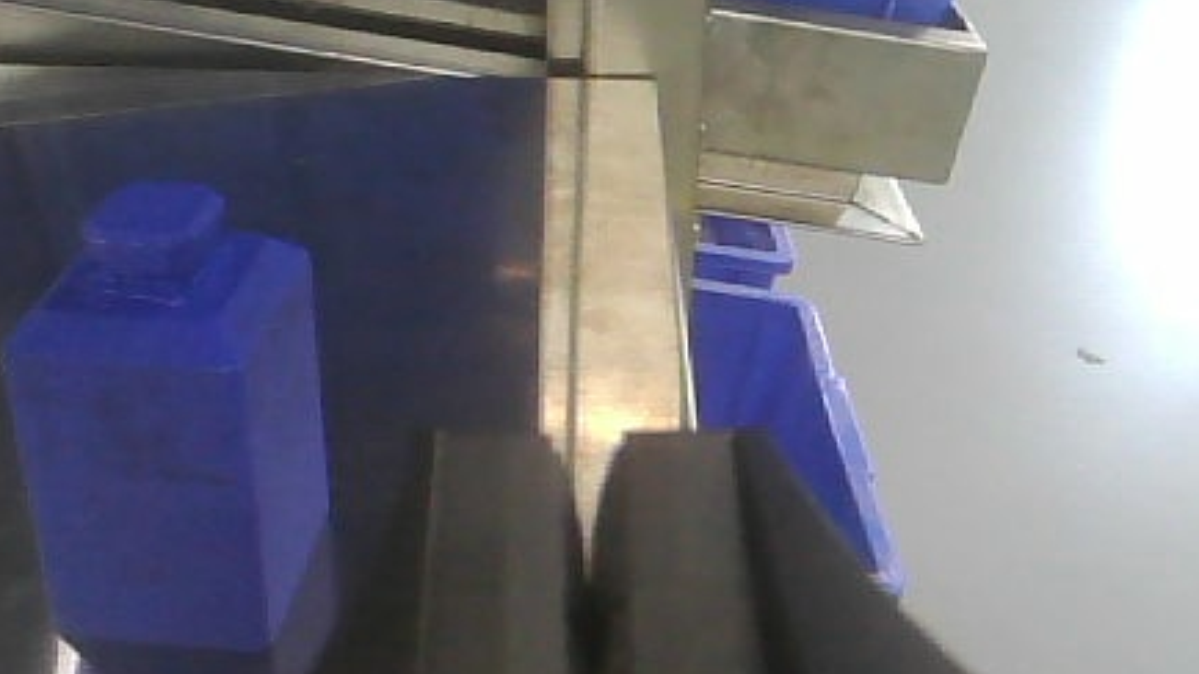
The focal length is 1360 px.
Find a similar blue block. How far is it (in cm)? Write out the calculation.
Location: (164, 371)
Endpoints: (148, 183), (184, 645)
Size in pixels = √((184 - 148)² + (645 - 183)²) = 463 px
True size ≈ 9.3 cm
Depth = focal length × true size / size in pixels = 1360 × 9.3 / 463 = 27.3 cm
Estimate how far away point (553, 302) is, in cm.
39.2
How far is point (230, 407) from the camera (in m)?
0.253
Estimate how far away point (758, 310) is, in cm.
118.2
